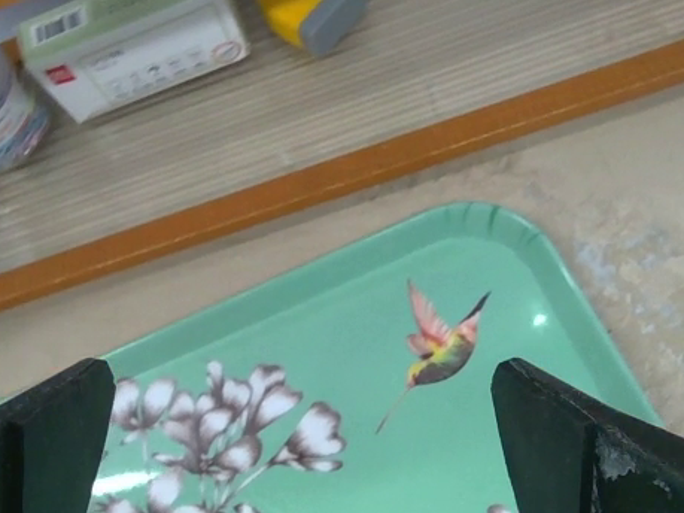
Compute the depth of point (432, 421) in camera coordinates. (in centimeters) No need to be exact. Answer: 29 cm
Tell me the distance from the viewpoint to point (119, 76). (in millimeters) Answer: 356 mm
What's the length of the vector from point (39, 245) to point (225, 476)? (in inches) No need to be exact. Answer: 7 in
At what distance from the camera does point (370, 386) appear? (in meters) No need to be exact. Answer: 0.30 m
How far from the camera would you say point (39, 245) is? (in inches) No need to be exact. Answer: 14 in
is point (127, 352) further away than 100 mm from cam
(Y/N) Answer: Y
